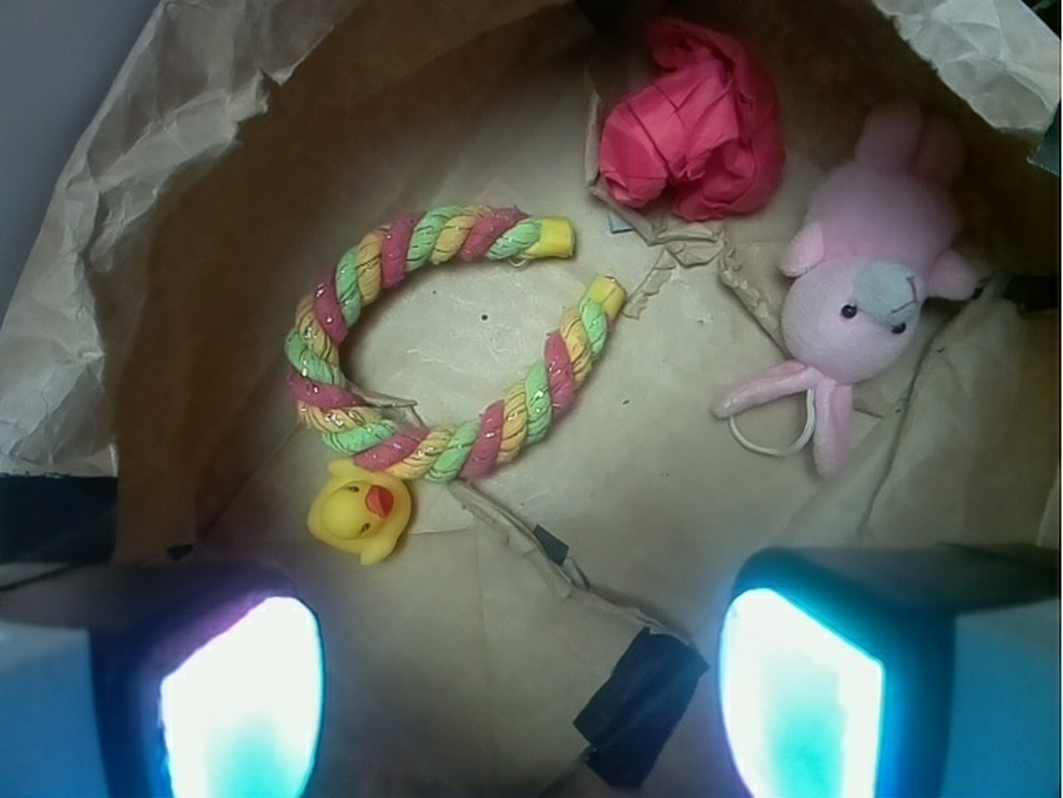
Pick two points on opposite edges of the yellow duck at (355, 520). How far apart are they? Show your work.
Physical size ~ 2.8 cm
Edge pixels: (341, 549), (379, 473)
Size in the image = sqrt((379 - 341)**2 + (549 - 473)**2) = 85 px
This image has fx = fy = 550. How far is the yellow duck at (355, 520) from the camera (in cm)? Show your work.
Depth = focal length * physical size / size in the image = 550 * 2.8 / 85 = 18.1 cm
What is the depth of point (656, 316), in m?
0.182
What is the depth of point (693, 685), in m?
0.175
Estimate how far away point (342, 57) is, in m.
0.121
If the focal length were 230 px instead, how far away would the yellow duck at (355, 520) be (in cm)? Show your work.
Depth = focal length * physical size / size in the image = 230 * 2.8 / 85 = 7.6 cm
